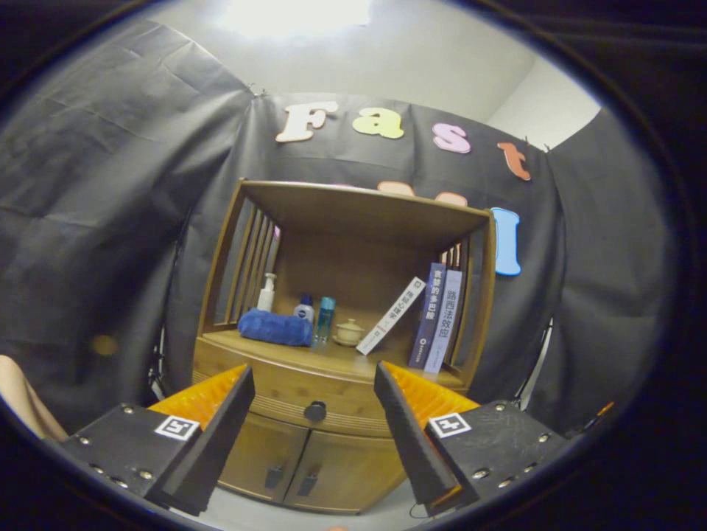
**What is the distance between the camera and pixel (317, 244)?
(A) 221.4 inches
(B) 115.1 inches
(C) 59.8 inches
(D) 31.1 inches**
D

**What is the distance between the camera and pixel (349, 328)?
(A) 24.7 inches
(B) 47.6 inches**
A

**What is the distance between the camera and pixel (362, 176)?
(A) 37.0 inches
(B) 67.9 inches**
A

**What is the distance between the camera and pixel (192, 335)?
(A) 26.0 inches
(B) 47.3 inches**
A

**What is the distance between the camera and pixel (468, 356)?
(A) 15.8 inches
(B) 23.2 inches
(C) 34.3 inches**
A

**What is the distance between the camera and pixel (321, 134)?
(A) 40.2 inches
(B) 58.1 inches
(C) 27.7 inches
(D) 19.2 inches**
A

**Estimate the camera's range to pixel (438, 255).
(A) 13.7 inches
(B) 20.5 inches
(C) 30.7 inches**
C

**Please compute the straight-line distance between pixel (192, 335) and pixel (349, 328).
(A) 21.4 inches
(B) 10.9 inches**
A

